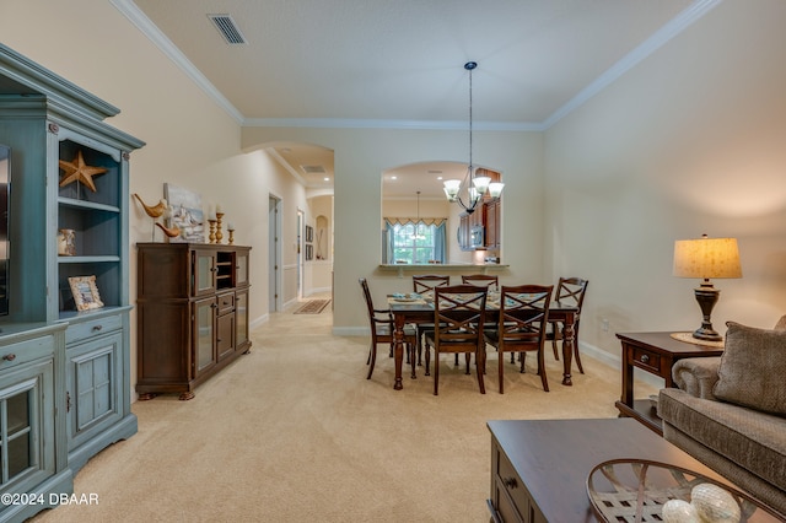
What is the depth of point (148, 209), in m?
2.858
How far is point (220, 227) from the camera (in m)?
3.770
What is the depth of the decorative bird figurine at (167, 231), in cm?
302.1
